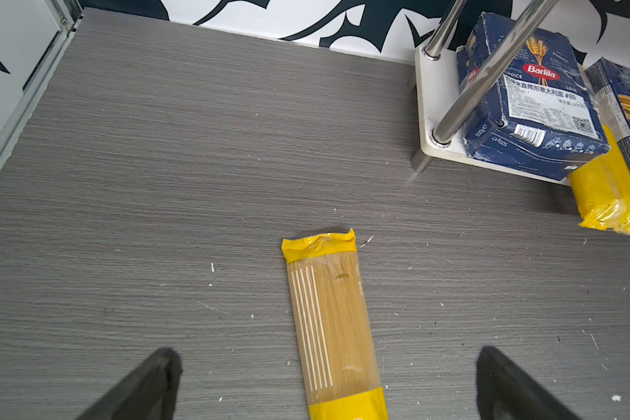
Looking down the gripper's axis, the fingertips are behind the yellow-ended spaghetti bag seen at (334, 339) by fifteen centimetres.
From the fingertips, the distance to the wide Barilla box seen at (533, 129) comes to thirty-seven centimetres.
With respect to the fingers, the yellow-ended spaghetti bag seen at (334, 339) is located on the right.
